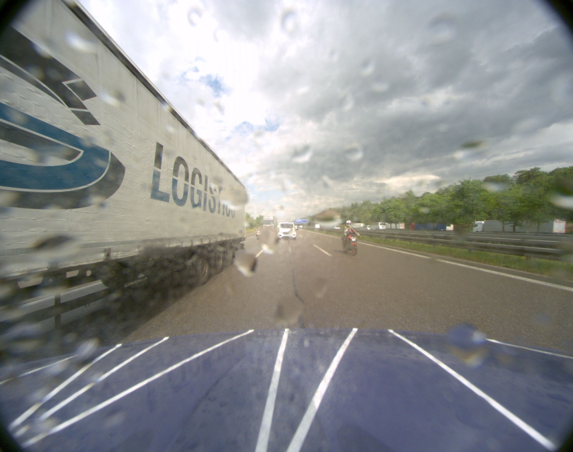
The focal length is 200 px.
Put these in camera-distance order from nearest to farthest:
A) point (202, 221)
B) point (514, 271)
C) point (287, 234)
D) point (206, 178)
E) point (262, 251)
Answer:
point (202, 221) → point (206, 178) → point (514, 271) → point (262, 251) → point (287, 234)

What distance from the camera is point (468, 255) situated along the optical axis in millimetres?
8296

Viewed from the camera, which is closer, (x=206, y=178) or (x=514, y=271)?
(x=206, y=178)

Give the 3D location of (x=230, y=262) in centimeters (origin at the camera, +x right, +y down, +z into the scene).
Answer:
(-233, 141, 819)

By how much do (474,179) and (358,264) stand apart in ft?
172

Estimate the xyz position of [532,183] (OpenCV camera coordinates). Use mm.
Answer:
(42569, -7740, 34939)

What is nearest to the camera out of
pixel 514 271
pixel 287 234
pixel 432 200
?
pixel 514 271

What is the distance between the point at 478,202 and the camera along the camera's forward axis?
42.7 m

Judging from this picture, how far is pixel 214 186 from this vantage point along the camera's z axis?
6310 mm

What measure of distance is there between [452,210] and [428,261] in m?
47.2

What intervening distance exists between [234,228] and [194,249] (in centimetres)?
376

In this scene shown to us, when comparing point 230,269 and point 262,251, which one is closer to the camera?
point 230,269

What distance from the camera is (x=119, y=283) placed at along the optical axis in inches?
130

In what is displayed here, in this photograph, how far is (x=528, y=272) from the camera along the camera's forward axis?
592 centimetres

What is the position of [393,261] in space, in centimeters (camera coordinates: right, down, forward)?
(451, 143, 858)

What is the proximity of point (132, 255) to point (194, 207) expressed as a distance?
2.12 meters

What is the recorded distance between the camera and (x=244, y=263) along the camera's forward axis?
9382 mm

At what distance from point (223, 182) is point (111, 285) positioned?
15.8ft

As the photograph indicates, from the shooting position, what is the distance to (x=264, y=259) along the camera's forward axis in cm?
1026

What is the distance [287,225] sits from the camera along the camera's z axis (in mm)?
26133

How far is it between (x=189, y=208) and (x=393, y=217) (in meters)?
71.2

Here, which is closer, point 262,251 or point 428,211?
point 262,251

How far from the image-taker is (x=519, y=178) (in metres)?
72.8
